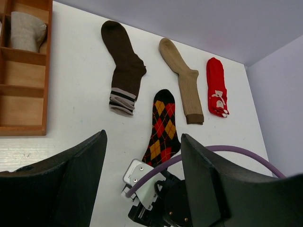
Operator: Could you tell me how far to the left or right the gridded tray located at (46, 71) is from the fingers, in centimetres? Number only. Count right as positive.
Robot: -22.6
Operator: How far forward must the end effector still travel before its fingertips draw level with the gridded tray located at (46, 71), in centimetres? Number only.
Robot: 24.6
